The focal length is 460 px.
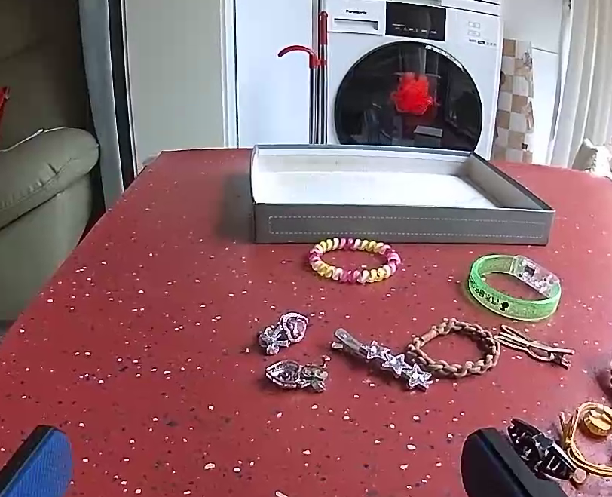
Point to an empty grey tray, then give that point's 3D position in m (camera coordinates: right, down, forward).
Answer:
(403,225), at (0.086, -0.021, 0.403)

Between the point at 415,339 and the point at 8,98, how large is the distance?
61.19 inches

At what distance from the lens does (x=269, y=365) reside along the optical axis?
0.851 ft

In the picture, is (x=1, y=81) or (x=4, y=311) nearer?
(x=4, y=311)

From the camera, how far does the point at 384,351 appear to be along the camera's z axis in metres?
0.259

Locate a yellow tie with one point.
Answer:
(601, 437)

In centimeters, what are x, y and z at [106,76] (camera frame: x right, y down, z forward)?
(-52.4, -47.7, 111.5)

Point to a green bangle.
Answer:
(514,289)

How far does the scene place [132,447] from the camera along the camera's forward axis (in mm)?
201

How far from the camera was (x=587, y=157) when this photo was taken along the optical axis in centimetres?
101.9

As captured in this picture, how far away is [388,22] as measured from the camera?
52.05 inches

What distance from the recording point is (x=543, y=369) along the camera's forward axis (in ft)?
0.850

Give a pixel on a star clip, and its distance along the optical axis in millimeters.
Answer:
[384,359], 255 millimeters

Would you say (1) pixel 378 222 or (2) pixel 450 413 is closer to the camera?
(2) pixel 450 413

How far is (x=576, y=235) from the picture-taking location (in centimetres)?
45.8

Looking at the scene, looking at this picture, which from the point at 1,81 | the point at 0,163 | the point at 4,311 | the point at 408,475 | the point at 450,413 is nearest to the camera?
the point at 408,475

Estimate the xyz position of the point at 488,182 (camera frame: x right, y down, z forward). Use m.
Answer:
(0.229, -0.086, 0.549)

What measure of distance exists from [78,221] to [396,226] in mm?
963

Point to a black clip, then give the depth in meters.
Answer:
(539, 448), 0.180 meters

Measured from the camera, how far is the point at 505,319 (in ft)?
1.012

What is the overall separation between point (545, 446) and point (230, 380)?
170mm

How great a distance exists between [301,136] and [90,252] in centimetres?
121.1

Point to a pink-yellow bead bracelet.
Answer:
(354, 262)
